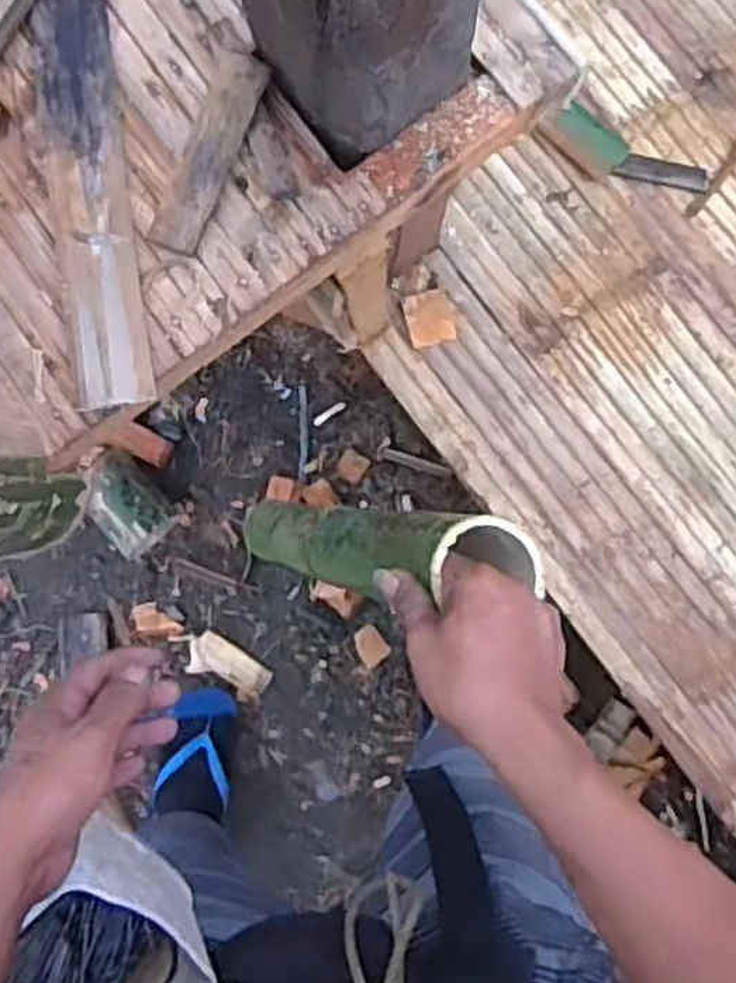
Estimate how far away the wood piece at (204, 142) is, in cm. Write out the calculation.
Edge pixels: (251, 53), (170, 252)
Real size ~ 13.5 cm
Size in pixels = sqrt((251 - 170)**2 + (252 - 53)**2) = 215 px
Focal length ~ 920 px
Depth = focal length * real size / size in pixels = 920 * 13.5 / 215 = 57.8 cm
